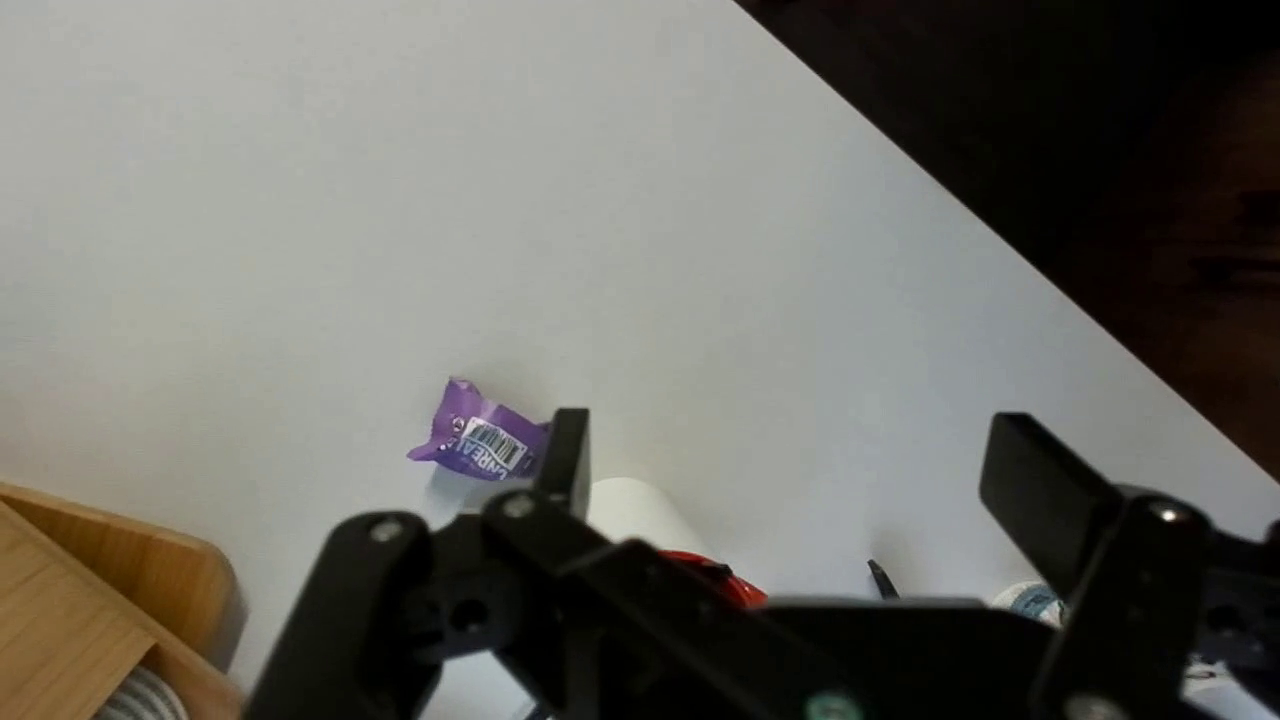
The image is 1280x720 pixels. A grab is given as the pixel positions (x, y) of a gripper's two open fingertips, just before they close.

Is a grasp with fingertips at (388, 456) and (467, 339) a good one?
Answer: No

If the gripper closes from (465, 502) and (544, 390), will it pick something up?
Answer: Yes

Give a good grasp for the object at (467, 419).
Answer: [[452, 488], [501, 373]]

